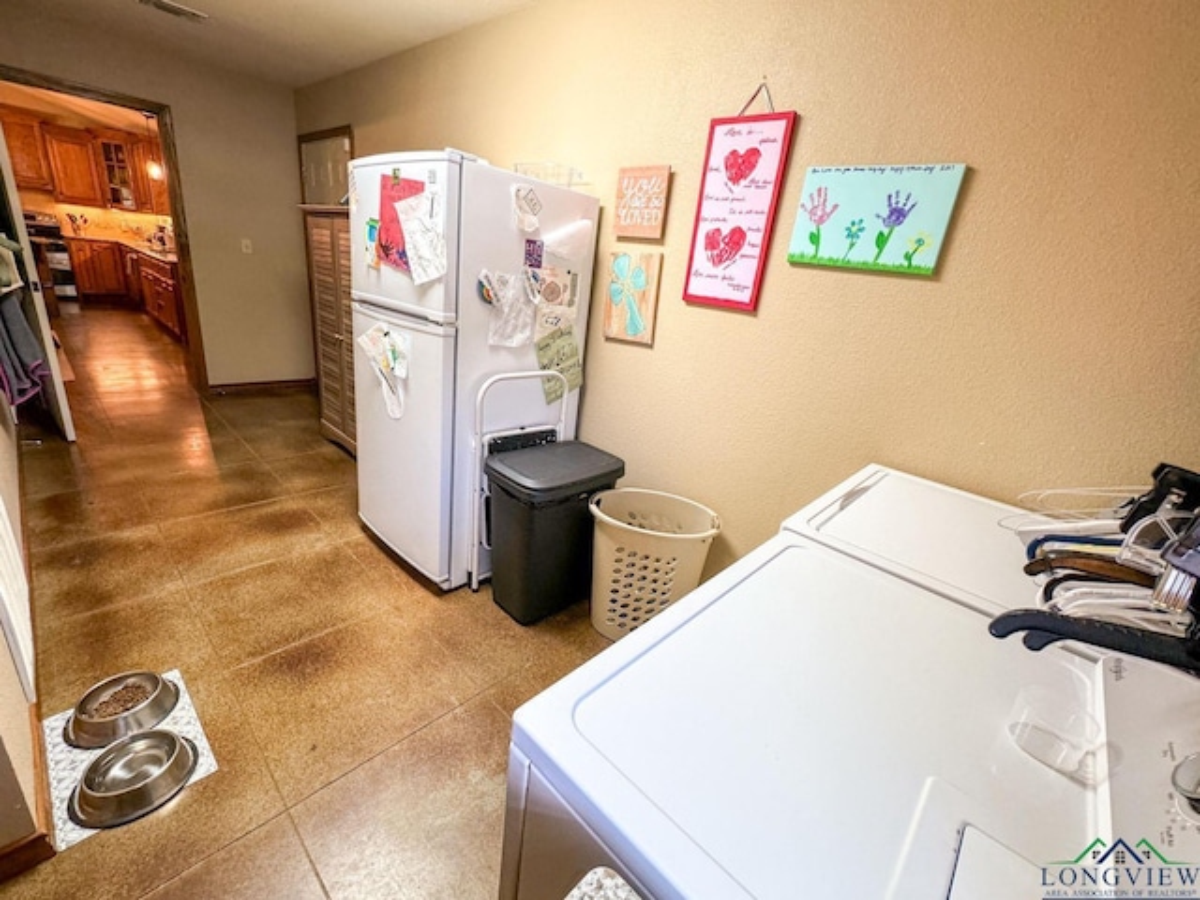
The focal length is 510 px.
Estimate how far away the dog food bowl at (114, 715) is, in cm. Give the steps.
Endpoints: (63, 733), (179, 686)
True span ≈ 34.5 cm
Span in pixels = √((179 − 63)² + (733 − 686)²) = 125 px
Distance = focal length × true span / span in pixels = 510 × 34.5 / 125 = 140.8 cm
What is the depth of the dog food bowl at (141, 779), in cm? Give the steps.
Endpoints: (67, 812), (196, 747)
True span ≈ 35.6 cm
Span in pixels = √((196 − 67)² + (812 − 747)²) = 144 px
Distance = focal length × true span / span in pixels = 510 × 35.6 / 144 = 126.1 cm
